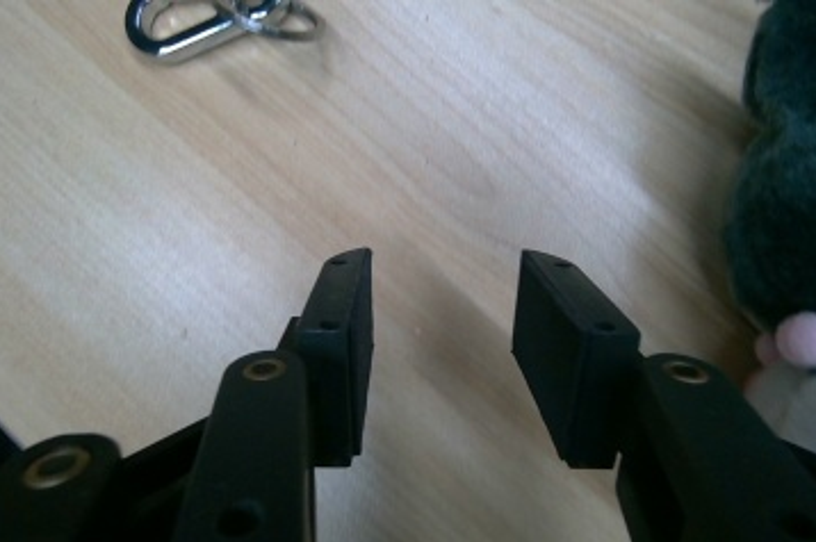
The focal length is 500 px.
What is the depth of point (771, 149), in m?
0.100
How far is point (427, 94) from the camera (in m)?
0.137
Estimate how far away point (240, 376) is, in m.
0.069
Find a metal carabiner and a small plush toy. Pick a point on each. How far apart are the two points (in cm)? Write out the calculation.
Metal carabiner: at (226, 23), depth ≈ 13.7 cm
Small plush toy: at (805, 231), depth ≈ 9.2 cm
Difference across the image ≈ 13.9 cm
Depth difference = 13.7 − 9.2 = 4.5 cm
Straight-line distance = √(difference across the image² + depth difference²) = √(13.9² + 4.5²) = 14.6 cm
